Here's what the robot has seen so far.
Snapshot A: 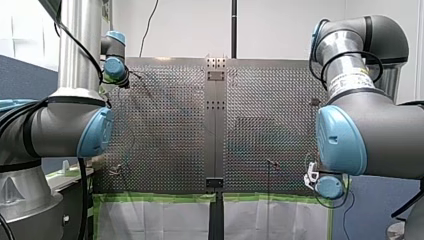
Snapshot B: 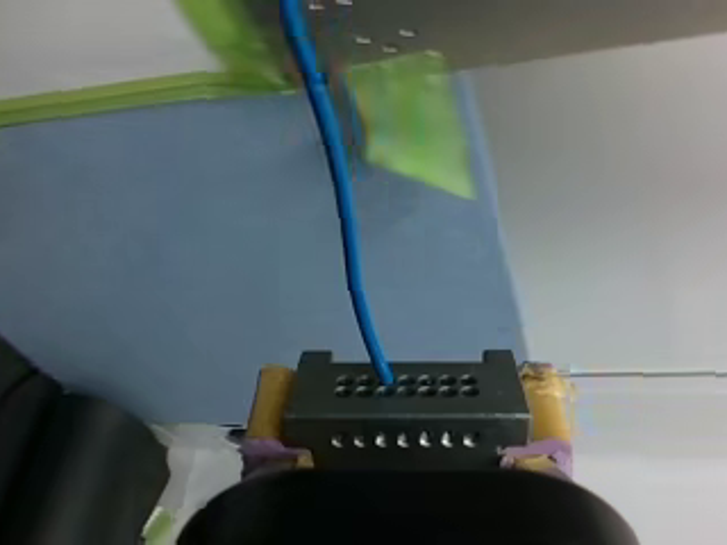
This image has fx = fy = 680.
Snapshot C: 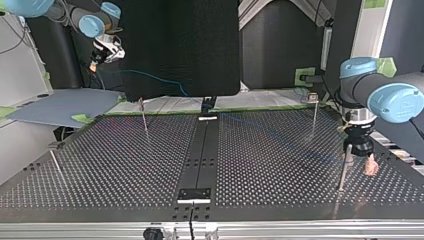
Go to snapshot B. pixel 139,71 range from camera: 524 millimetres
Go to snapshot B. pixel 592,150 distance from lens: 524 millimetres
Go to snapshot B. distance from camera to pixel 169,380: 922 millimetres
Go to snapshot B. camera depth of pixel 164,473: 1089 millimetres
